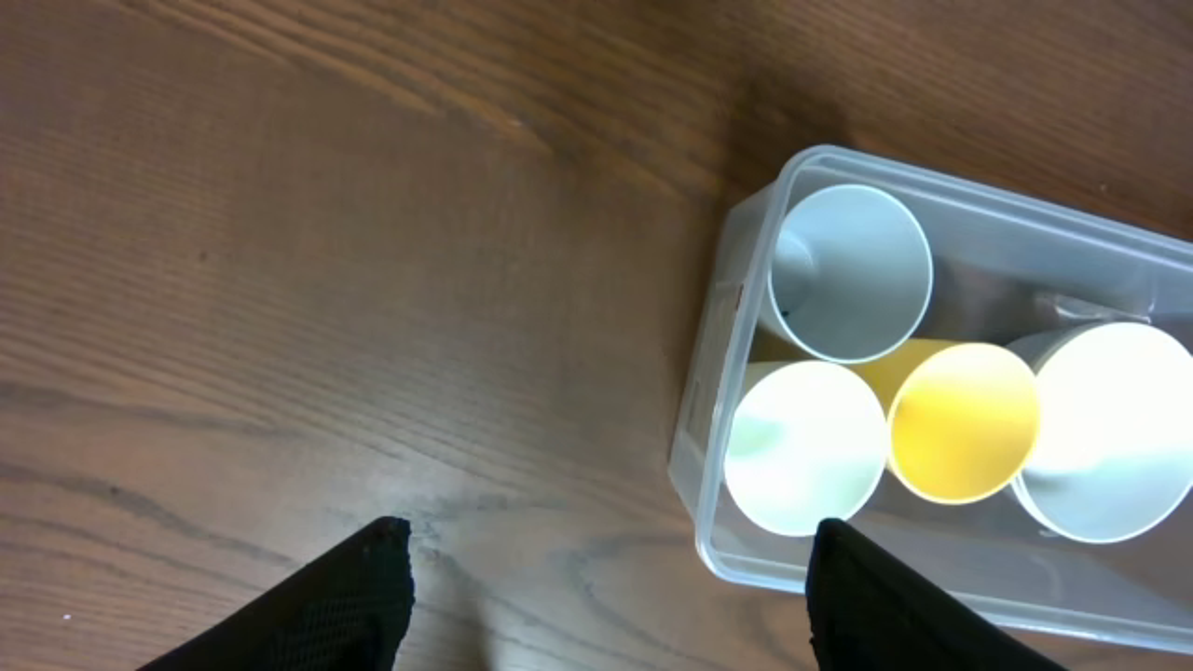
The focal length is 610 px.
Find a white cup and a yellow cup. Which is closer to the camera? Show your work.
White cup: at (1104, 481), depth ≈ 34.0 cm
Yellow cup: at (955, 388), depth ≈ 28.4 cm
Depths: 28.4 < 34.0
Closer to the camera: yellow cup
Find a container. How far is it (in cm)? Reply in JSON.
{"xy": [1026, 252], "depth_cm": 31.6}
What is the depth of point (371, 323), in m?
0.32
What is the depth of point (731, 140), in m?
0.34
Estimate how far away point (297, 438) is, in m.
0.32
